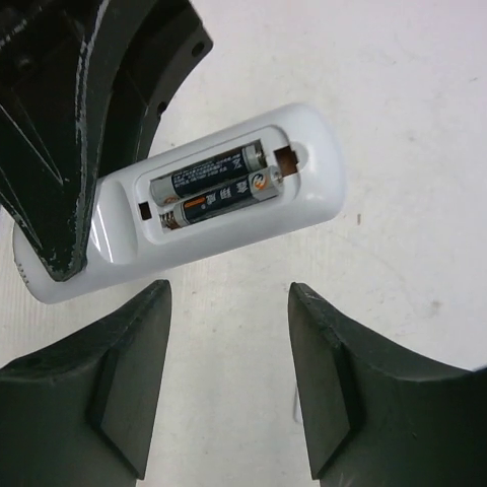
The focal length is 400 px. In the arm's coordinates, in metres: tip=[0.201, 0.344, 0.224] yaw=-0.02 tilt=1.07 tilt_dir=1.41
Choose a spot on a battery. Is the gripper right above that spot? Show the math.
Battery: at (244, 159)
Spot straight below the gripper: (169, 304)
Error right in the picture ~ 0.000 m
Error up in the picture ~ 0.044 m
Picture right, in the arm's axes = (cos(yaw), sin(yaw)) = (cos(-0.02), sin(-0.02)) = (1.000, -0.020)
Picture up, in the arm's axes = (-sin(yaw), cos(yaw)) = (0.020, 1.000)
Move = error right * picture right + error up * picture up = 0.000 * (1.000, -0.020) + 0.044 * (0.020, 1.000) = (0.001, 0.044) m
Goal = tip + move = (0.201, 0.344) + (0.001, 0.044) = (0.202, 0.388) m
Length of the move = sqrt(0.001**2 + 0.044**2) = 0.044 m
Lined up (within 0.02 m)? 0.044 >= 0.02, so no
